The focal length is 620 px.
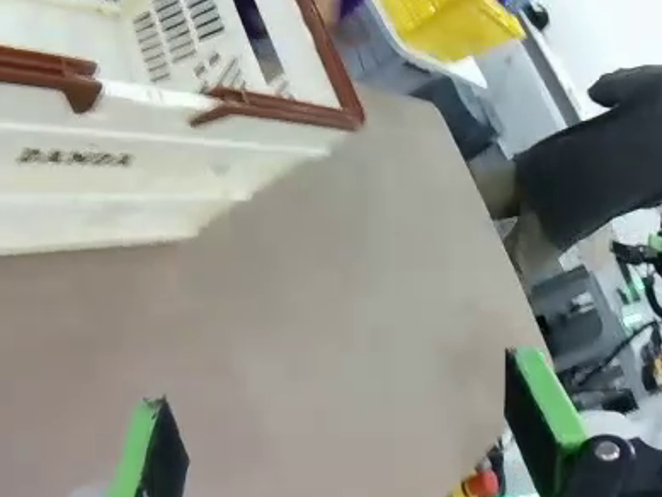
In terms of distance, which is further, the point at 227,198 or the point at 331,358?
the point at 331,358

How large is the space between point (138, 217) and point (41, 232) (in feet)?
0.254

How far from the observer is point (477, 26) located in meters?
1.275

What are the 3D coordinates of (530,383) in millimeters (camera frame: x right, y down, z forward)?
(42, 29, 124)

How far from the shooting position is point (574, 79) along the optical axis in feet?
13.737

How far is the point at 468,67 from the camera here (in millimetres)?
1542

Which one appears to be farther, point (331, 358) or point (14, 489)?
point (331, 358)

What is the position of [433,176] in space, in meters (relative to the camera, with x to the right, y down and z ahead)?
(0.177, -0.124, 1.051)

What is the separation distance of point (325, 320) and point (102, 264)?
0.264 metres

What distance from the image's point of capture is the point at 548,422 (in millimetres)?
110

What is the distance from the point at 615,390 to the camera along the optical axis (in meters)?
2.512

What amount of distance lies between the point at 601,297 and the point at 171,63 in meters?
2.444

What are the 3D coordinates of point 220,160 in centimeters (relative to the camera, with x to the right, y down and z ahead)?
(-7.2, -5.6, 39.3)

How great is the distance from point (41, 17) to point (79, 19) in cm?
4.4

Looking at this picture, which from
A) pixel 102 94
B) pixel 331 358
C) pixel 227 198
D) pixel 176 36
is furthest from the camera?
pixel 331 358

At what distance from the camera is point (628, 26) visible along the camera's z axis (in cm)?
389.2

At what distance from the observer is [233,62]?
489 millimetres

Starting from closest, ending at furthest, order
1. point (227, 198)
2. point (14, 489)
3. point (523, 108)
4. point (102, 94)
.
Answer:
1. point (102, 94)
2. point (14, 489)
3. point (227, 198)
4. point (523, 108)

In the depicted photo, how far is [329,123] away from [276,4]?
0.128 meters

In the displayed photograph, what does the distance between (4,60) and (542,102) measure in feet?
12.691

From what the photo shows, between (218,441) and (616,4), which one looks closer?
(218,441)

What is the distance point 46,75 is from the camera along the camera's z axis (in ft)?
0.724

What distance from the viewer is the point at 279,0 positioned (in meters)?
0.456
